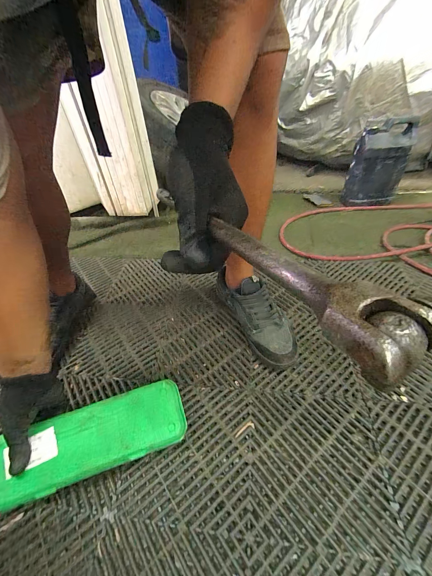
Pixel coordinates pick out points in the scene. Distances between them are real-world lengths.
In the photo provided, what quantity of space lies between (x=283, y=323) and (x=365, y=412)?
20.8cm

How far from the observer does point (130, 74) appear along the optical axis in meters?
0.753

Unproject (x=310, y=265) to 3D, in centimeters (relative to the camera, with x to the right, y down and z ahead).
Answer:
(28.0, -6.7, 73.9)

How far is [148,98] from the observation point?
1.005 m

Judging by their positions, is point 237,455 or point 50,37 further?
point 237,455

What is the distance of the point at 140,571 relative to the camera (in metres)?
0.319

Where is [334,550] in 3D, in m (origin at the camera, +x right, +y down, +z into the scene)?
(0.152, 0.338, 0.319)

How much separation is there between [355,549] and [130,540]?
0.297 meters

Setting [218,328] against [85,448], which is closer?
[85,448]

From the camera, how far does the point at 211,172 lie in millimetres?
203

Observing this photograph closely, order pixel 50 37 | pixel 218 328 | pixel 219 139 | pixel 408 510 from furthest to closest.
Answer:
pixel 218 328 → pixel 408 510 → pixel 50 37 → pixel 219 139

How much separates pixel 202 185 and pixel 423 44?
1.219 m

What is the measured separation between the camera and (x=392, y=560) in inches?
12.23

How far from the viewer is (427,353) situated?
19.95 inches

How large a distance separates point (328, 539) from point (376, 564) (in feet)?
0.185

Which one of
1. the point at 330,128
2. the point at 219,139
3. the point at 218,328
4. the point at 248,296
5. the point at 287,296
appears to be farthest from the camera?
the point at 330,128

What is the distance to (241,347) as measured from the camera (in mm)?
551

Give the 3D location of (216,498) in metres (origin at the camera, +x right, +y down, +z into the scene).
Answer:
(0.001, 0.310, 0.366)

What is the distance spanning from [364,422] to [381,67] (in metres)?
1.178

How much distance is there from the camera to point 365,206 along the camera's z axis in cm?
105.6

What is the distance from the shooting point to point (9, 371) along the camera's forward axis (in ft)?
1.106

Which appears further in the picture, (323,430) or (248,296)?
(248,296)

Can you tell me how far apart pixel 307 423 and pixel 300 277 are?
15.95 inches
